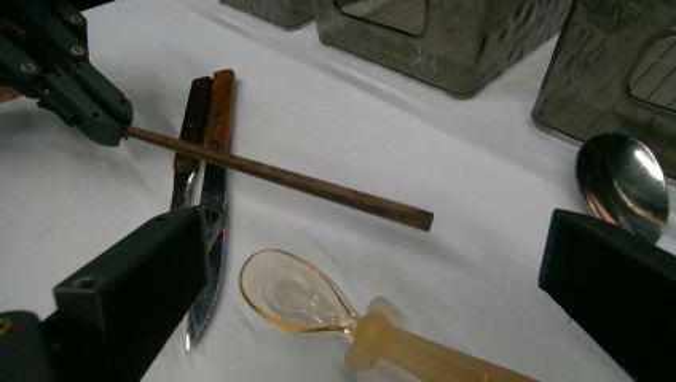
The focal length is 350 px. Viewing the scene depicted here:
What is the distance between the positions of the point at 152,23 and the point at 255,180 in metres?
0.311

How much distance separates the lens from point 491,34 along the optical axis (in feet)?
0.635

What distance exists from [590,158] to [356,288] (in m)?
0.117

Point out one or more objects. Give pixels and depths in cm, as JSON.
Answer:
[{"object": "metal spoon", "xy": [622, 180], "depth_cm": 14.3}, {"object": "amber plastic spoon", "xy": [319, 306], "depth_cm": 13.9}]

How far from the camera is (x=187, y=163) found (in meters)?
0.198

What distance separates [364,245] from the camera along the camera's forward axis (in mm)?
156

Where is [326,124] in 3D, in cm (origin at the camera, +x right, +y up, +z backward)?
(-0.7, 4.2, -21.8)

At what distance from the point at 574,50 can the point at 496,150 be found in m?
0.056

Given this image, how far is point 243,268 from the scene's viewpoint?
0.156 metres

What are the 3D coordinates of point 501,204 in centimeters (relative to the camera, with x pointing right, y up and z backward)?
(7.6, -0.6, -16.0)

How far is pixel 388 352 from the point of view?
117 millimetres

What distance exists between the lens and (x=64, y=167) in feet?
0.745

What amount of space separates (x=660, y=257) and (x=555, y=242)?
0.021 metres

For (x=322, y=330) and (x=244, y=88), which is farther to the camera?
(x=244, y=88)

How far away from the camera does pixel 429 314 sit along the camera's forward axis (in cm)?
13.1

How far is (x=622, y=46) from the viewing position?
142 millimetres

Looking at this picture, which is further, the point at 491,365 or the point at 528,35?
the point at 528,35

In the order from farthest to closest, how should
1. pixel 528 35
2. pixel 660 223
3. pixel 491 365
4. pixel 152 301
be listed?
1. pixel 528 35
2. pixel 660 223
3. pixel 491 365
4. pixel 152 301
